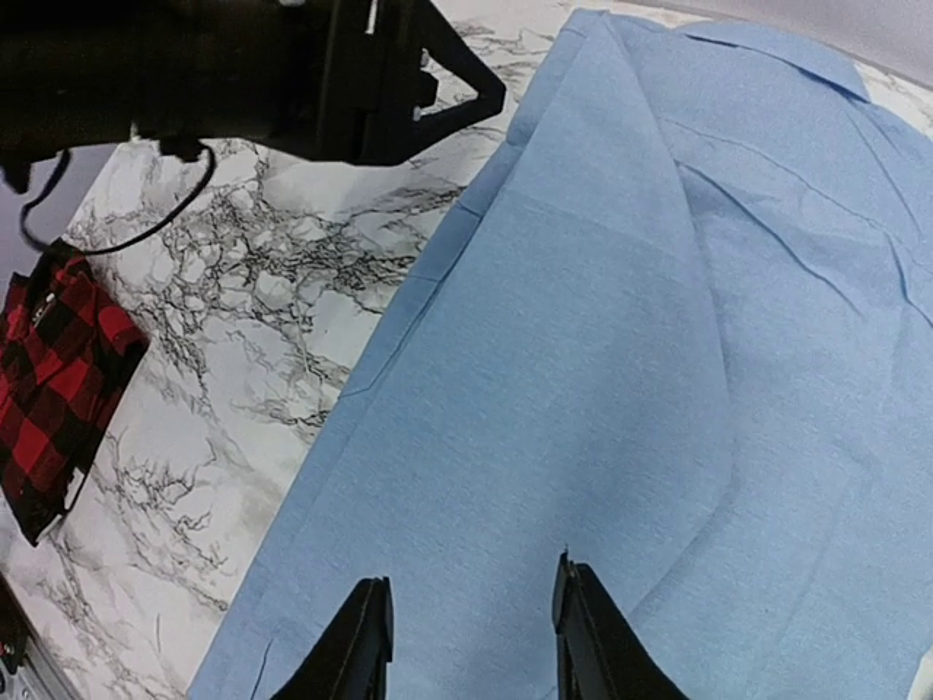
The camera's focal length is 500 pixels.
The collar at 805,54, as compared with the plaid shirt at 73,349, is found further to the right in the image.
In the image, the plaid shirt at 73,349 is, relative to the blue cloth at 649,360, on the left.
